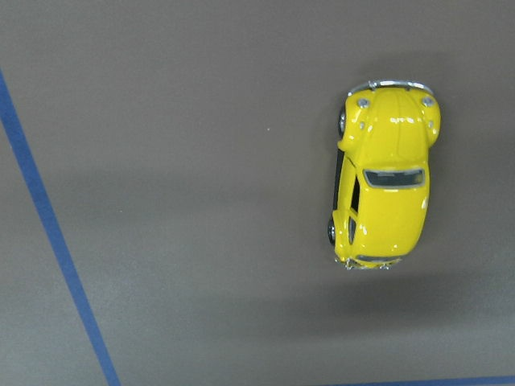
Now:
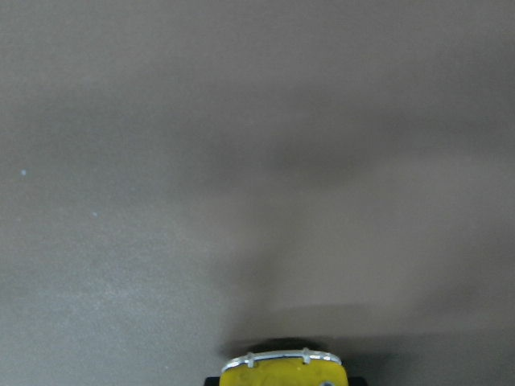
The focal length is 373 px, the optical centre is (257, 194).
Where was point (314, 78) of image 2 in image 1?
out of view
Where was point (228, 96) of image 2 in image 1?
out of view
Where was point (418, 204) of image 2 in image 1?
out of view
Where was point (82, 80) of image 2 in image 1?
out of view
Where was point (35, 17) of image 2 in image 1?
out of view
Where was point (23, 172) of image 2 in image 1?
out of view
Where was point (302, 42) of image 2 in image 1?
out of view
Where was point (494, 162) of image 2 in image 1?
out of view
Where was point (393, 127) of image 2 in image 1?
out of view
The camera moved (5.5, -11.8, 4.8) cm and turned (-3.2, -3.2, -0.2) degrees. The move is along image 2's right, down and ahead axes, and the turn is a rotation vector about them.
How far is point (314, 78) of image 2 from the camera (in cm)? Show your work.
Same point in image 1: out of view, so can't triangulate
Estimated depth ≈ 9.2 cm
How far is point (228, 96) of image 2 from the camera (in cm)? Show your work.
Same point in image 1: out of view, so can't triangulate
Estimated depth ≈ 9.5 cm
